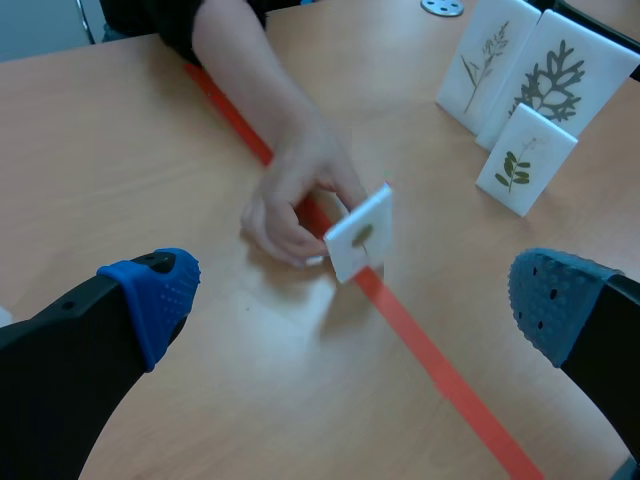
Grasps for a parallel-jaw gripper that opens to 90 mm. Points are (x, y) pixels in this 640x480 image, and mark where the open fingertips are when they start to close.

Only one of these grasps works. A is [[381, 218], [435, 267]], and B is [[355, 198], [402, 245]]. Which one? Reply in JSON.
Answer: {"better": "B", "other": "finger_hits_object"}

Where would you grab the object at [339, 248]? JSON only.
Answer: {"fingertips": [[340, 213], [387, 252]]}

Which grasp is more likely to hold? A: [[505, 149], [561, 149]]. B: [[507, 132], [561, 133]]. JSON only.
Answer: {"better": "A", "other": "finger_hits_object"}

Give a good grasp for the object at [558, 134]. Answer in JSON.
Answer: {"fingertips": [[489, 125], [572, 173]]}

